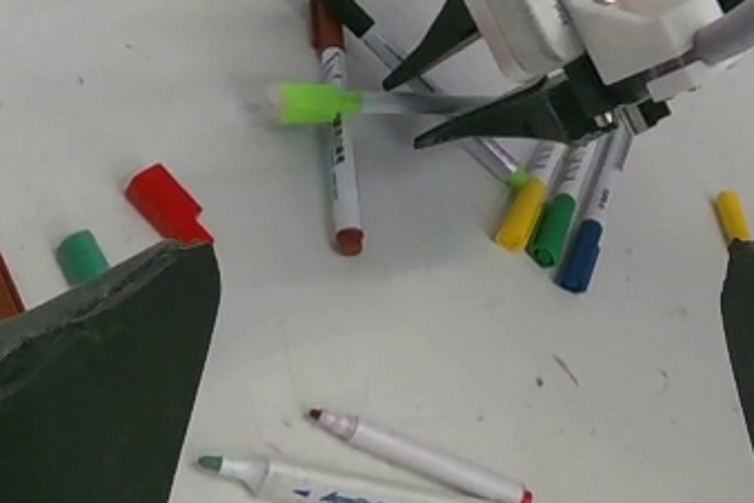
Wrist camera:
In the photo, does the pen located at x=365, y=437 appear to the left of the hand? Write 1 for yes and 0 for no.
1
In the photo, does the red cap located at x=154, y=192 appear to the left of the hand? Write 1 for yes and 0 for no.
1
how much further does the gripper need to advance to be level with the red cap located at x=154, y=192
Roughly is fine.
10 cm.
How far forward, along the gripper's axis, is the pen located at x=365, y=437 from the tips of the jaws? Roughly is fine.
3 cm.
